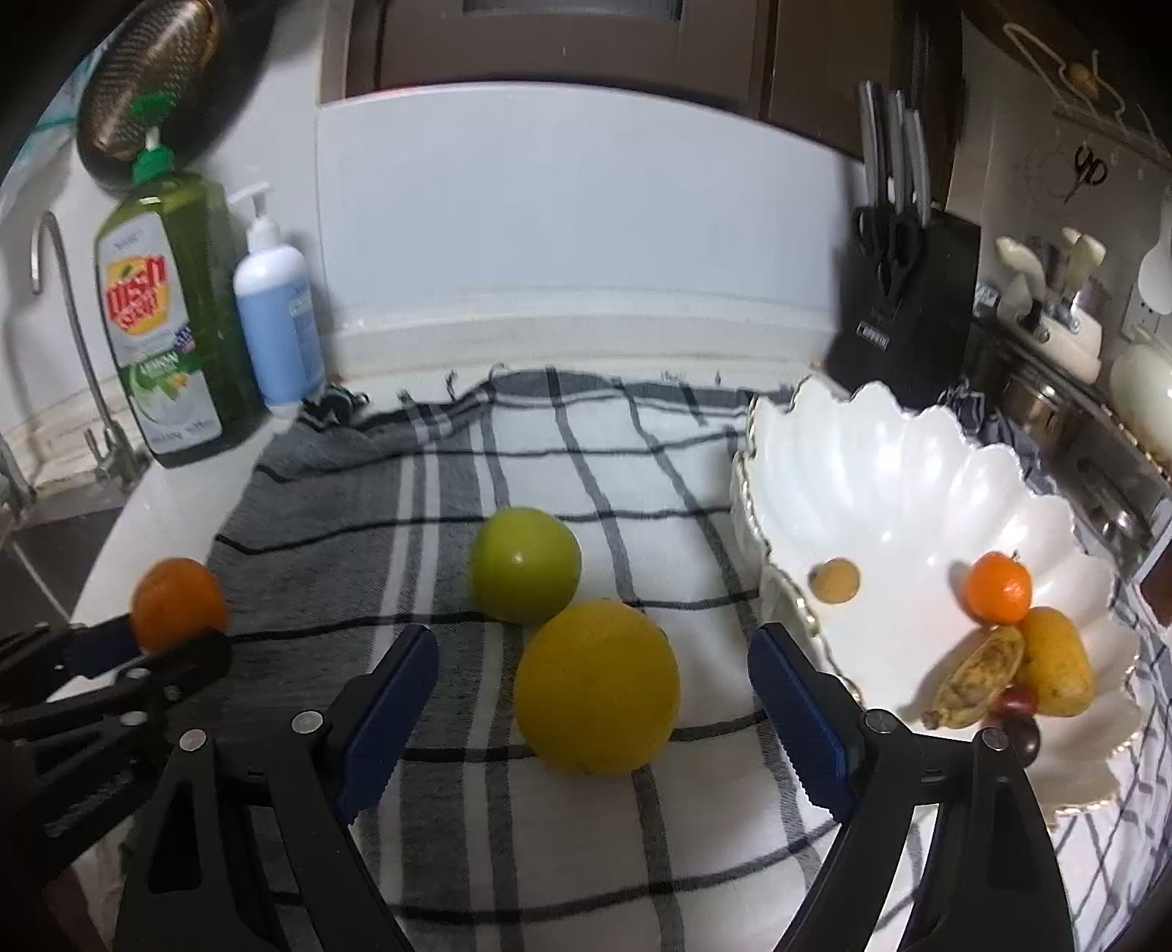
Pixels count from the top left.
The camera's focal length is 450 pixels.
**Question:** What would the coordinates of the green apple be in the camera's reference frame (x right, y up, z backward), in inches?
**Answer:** [-1.0, -0.9, -6.6]

